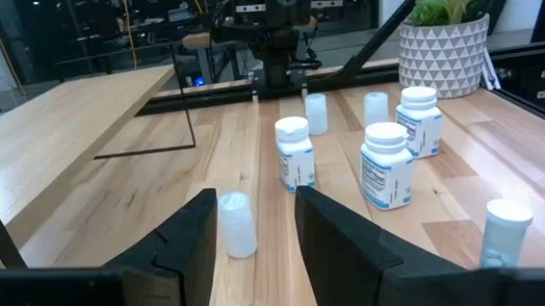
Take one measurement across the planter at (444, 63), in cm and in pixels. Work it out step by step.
True span: about 12.0 cm
Endpoints: (444, 26), (444, 97)
Apparent span = 97 - 26 = 71 px
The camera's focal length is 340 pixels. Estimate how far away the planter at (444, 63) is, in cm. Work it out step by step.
Depth = focal length * true span / apparent span = 340 * 12.0 / 71 = 57.5 cm
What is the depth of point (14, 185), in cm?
23.1
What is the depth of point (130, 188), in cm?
50.7
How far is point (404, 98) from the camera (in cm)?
42.8
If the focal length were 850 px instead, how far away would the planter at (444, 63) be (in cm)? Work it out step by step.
Depth = focal length * true span / apparent span = 850 * 12.0 / 71 = 143.7 cm
